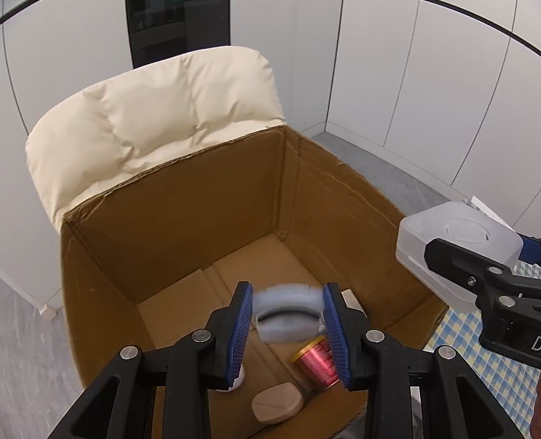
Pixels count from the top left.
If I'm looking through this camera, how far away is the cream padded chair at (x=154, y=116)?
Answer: 38.6 centimetres.
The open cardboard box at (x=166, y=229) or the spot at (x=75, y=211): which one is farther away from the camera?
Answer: The open cardboard box at (x=166, y=229).
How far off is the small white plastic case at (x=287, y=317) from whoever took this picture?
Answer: 11.9 centimetres.
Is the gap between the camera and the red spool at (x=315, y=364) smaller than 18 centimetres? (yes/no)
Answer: No.
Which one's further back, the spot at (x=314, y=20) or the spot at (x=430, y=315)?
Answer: The spot at (x=314, y=20).
